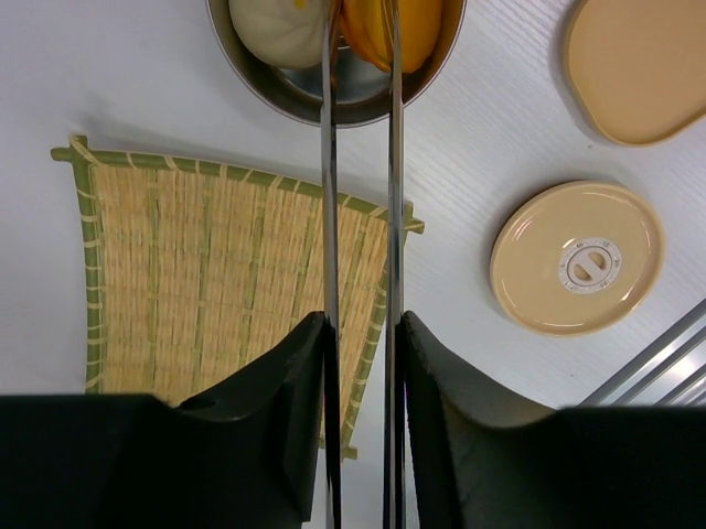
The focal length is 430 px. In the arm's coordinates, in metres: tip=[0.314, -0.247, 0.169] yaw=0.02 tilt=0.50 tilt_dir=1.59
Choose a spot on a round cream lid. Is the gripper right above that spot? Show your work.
Round cream lid: at (577, 259)
Where the gripper would land: (363, 217)
Offset right in the picture ~ 0.148 m
Offset up in the picture ~ -0.034 m
Picture right, in the arm's axes = (cos(yaw), sin(yaw)) = (cos(0.02), sin(0.02)) = (1.000, 0.020)
Picture up, in the arm's axes = (-sin(yaw), cos(yaw)) = (-0.020, 1.000)
Move = offset right * picture right + offset up * picture up = 0.148 * (1.000, 0.020) + (-0.034) * (-0.020, 1.000) = (0.149, -0.031) m
Goal = tip + move = (0.314, -0.247) + (0.149, -0.031) = (0.463, -0.278) m
Length of the move = sqrt(0.149**2 + (-0.031)**2) = 0.152 m
Lined up (within 0.02 m)? 0.152 >= 0.02, so no
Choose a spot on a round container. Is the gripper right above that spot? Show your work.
Round container: at (273, 82)
Where the gripper would land: (363, 217)
Offset right in the picture ~ -0.047 m
Offset up in the picture ~ 0.081 m
Picture right, in the arm's axes = (cos(yaw), sin(yaw)) = (cos(0.02), sin(0.02)) = (1.000, 0.020)
Picture up, in the arm's axes = (-sin(yaw), cos(yaw)) = (-0.020, 1.000)
Move = offset right * picture right + offset up * picture up = -0.047 * (1.000, 0.020) + 0.081 * (-0.020, 1.000) = (-0.049, 0.080) m
Goal = tip + move = (0.314, -0.247) + (-0.049, 0.080) = (0.265, -0.167) m
Length of the move = sqrt((-0.049)**2 + 0.080**2) = 0.094 m
Lined up (within 0.02 m)? 0.094 >= 0.02, so no
